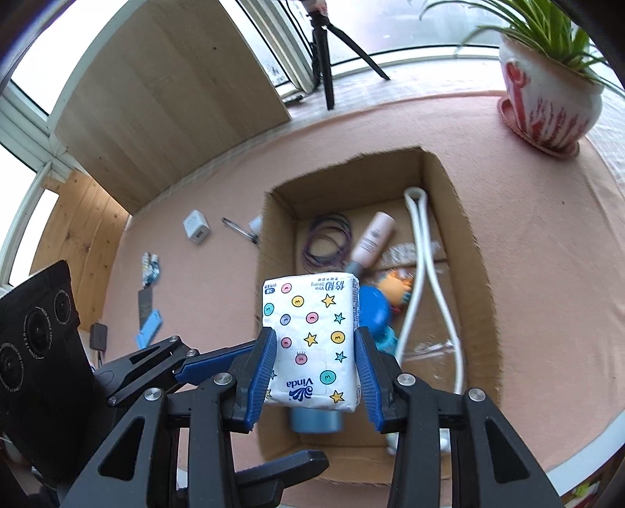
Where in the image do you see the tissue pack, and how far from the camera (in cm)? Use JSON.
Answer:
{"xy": [311, 340], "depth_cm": 10.6}

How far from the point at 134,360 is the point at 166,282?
275 millimetres

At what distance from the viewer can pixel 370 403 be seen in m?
0.072

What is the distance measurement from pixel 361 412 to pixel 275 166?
1.094 ft

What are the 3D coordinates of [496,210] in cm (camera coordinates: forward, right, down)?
(19.0, 18.7, -6.1)

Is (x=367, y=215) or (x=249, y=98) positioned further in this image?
(x=249, y=98)

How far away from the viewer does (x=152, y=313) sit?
1.077 feet

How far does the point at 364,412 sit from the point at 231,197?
33.8 cm

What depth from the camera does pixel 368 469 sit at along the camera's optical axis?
0.122m

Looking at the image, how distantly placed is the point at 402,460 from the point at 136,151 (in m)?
0.627

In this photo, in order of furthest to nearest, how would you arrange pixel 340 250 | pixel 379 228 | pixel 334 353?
1. pixel 340 250
2. pixel 379 228
3. pixel 334 353

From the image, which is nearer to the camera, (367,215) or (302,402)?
(302,402)

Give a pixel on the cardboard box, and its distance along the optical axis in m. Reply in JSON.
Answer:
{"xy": [475, 250], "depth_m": 0.135}

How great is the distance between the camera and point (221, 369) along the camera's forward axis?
11.5 cm

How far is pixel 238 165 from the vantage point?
37.8 centimetres

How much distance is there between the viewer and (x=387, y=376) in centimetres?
7.6

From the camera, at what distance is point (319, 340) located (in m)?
0.105

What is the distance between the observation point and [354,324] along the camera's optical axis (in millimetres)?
108

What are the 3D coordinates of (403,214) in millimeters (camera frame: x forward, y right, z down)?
(223, 89, -55)
